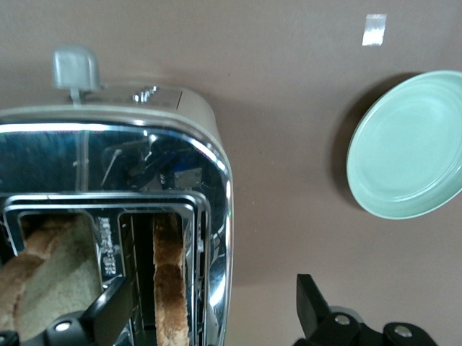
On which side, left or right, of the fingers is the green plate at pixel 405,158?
right
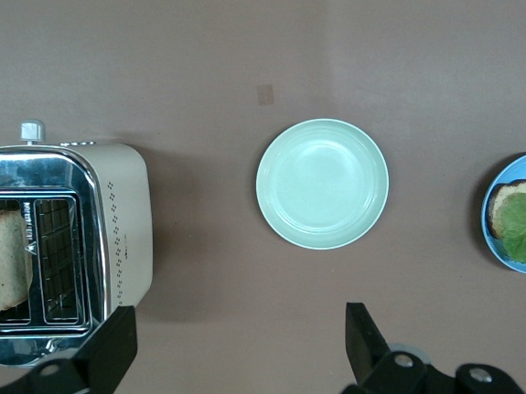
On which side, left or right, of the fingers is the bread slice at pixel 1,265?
left
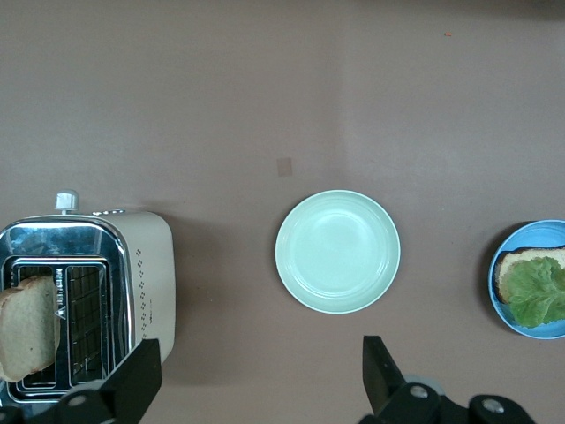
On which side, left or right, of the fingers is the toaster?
left
